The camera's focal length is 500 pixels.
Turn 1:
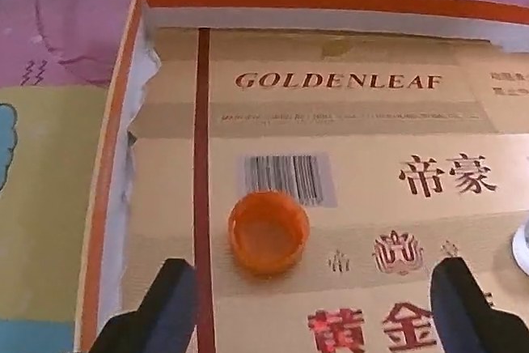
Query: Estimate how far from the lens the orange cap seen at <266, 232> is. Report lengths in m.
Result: 0.189
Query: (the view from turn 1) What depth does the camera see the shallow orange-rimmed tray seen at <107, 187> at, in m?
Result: 0.176
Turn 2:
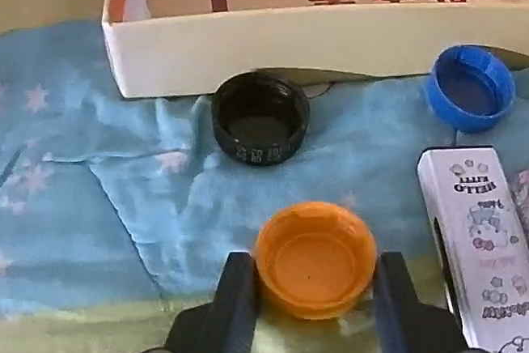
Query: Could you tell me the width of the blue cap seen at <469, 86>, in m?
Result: 0.031
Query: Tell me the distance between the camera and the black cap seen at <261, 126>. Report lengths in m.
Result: 0.154
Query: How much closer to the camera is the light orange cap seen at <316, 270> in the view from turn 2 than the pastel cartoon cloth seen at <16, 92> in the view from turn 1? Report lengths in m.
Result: 0.105
